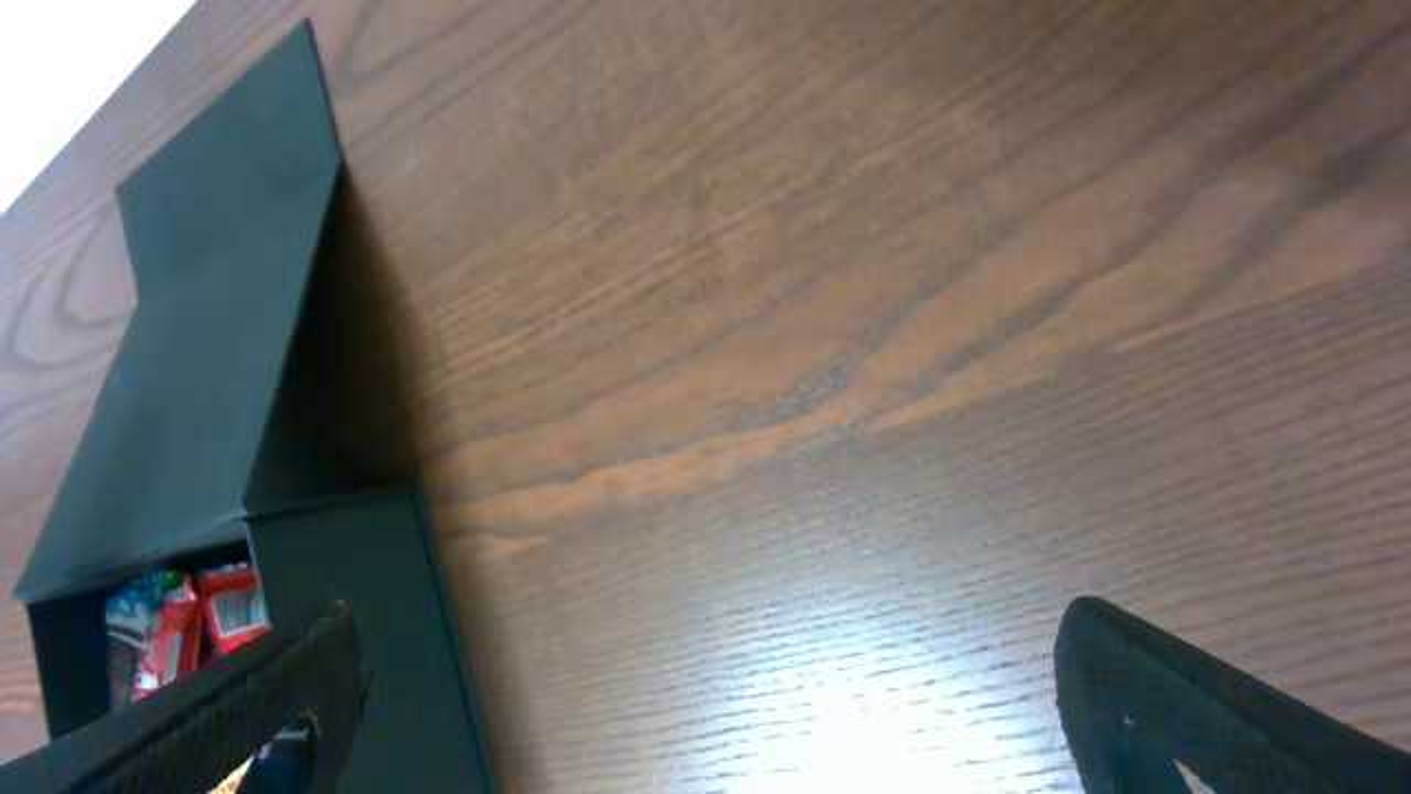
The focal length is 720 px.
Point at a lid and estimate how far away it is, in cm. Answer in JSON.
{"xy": [223, 201], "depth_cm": 39.7}
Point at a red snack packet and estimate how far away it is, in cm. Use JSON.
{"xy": [232, 598], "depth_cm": 32.4}
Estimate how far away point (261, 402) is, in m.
0.288
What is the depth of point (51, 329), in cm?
49.5
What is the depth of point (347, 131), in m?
0.347
